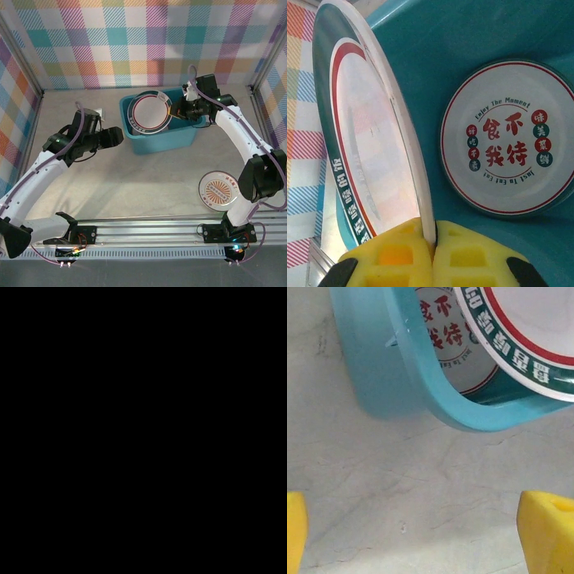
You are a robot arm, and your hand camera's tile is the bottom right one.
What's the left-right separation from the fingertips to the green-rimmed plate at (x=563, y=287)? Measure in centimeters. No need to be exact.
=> right by 9cm
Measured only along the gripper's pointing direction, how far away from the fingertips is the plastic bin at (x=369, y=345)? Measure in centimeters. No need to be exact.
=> 18cm
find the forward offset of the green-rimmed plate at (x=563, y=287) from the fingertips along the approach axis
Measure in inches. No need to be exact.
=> 5in
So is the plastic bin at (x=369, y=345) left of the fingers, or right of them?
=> left
